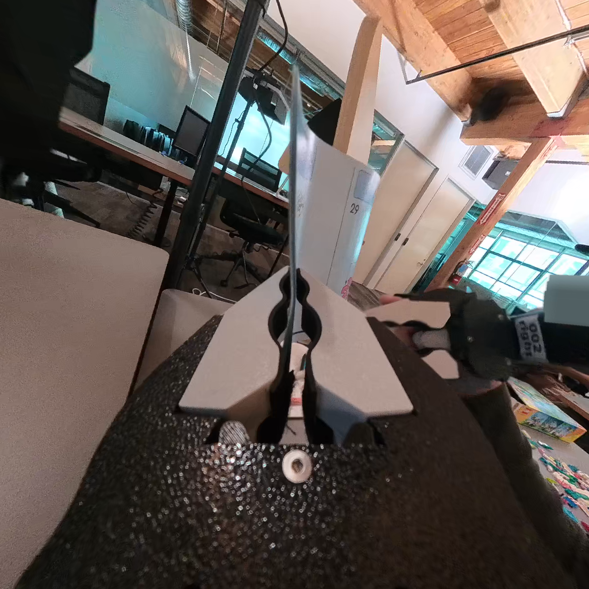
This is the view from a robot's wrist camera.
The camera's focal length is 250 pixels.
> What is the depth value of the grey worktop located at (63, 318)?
0.218 metres
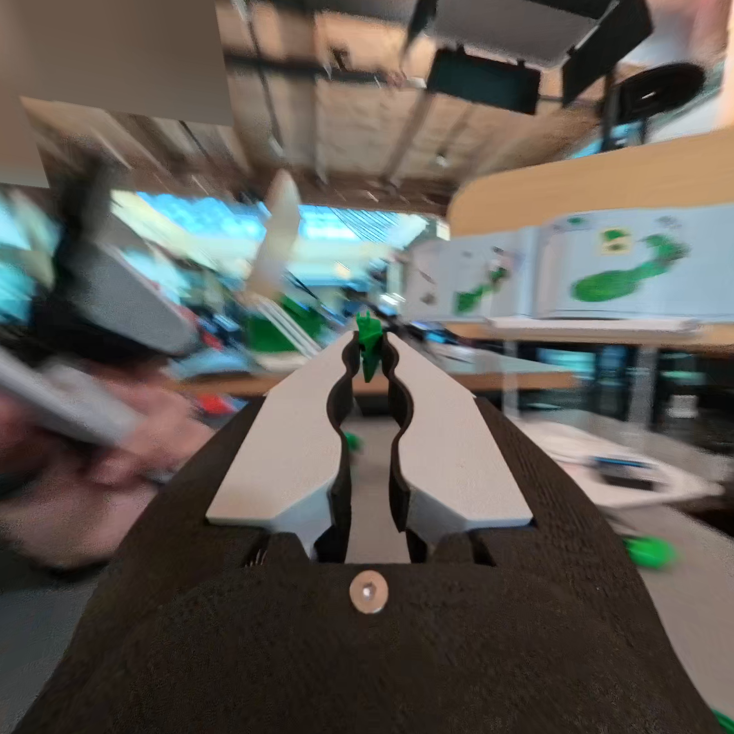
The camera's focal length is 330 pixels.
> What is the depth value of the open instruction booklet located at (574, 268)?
0.373 metres
